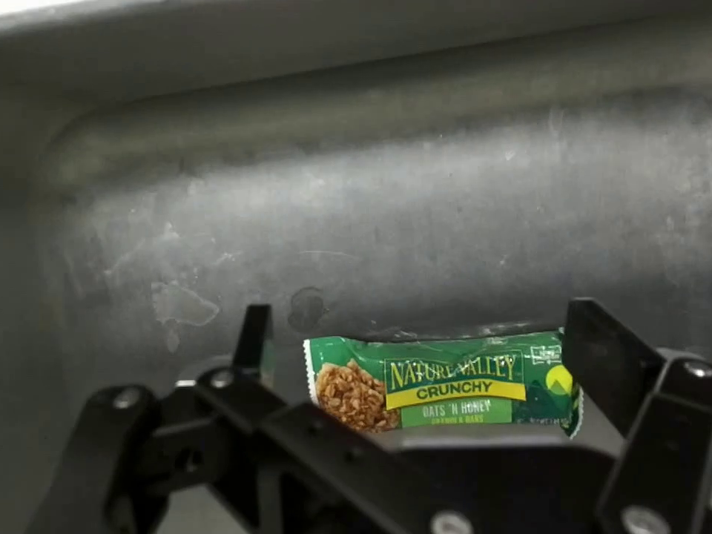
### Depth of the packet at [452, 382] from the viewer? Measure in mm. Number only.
259

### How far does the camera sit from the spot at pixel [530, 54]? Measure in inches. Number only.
10.0

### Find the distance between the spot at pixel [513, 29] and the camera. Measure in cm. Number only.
22.8

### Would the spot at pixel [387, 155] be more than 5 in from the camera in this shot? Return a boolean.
true

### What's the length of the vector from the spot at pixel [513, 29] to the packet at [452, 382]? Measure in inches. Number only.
6.2

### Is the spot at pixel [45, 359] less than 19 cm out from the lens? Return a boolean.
false

